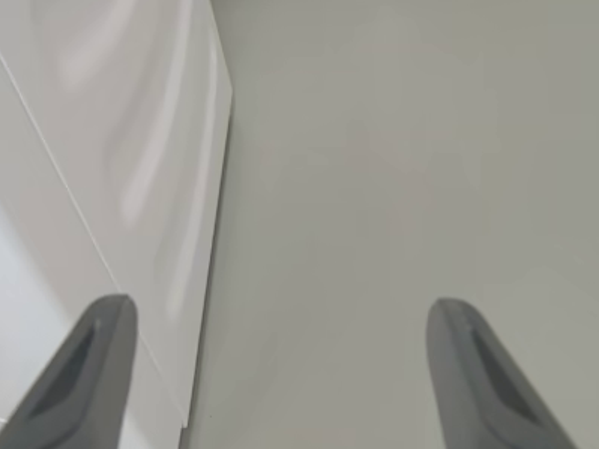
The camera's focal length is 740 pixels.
### Depth estimate for point <517, 57>, please.
A) 58 inches B) 30 inches
B

### Out of point <149, 107> and point <311, 213>, which one is the farther away?
A) point <149, 107> B) point <311, 213>
B

### Compare point <291, 448> with point <305, 80>: which one is closer to the camera?
A) point <291, 448> B) point <305, 80>
A

### I want to know how far point <284, 395> is from the camera.
A) 21 inches B) 14 inches
A

### How far is point <311, 213> from point <305, 80>?
A) 4 inches B) 8 inches
B

### More than 40 inches between the camera and point <575, 329>?
A) Yes B) No
B

### Measure point <291, 448> to point <575, 329>, straight line.
A) 2 inches B) 9 inches C) 4 inches D) 1 inch
B

